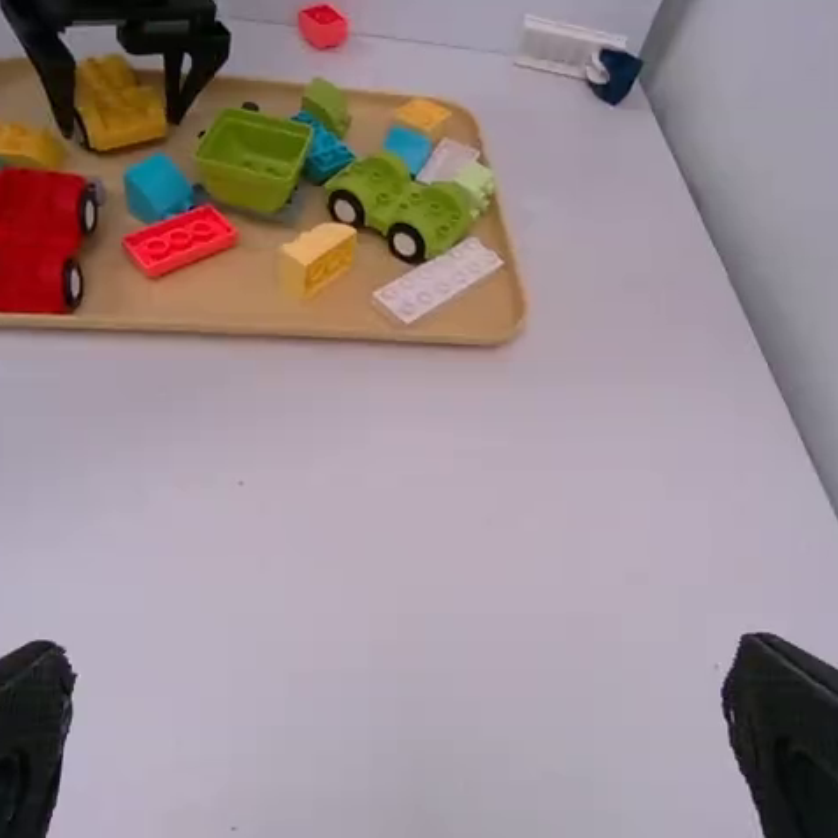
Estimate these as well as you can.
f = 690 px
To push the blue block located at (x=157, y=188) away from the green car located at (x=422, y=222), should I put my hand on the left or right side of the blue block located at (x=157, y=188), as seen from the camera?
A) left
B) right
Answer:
B
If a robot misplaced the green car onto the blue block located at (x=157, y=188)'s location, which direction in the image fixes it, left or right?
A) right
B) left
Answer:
A
